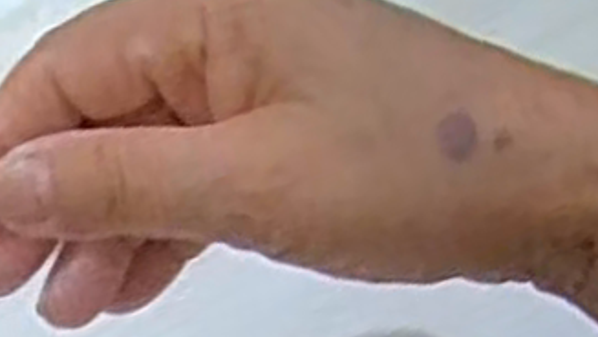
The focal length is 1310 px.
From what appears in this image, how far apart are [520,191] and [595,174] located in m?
0.015

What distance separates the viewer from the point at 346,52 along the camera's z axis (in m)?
0.254

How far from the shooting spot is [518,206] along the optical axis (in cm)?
24.8

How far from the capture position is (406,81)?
249 millimetres

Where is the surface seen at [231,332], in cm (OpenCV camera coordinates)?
(-1.9, 4.8, 38.7)

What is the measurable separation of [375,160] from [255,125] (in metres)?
0.025

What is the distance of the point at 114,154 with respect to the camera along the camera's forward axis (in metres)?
0.263

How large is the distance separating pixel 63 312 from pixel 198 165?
0.223 ft

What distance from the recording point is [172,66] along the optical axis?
26.8 cm

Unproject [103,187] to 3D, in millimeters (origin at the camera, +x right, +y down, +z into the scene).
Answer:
(-38, 4, 262)

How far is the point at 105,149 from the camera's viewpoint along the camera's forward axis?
26.4 cm

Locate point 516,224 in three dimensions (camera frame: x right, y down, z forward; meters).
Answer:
(0.042, 0.011, 0.250)

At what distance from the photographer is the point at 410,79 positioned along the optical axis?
24.9 centimetres

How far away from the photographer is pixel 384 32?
258mm

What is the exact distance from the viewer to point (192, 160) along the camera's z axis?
0.847 ft

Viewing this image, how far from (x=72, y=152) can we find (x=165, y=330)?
13.2cm
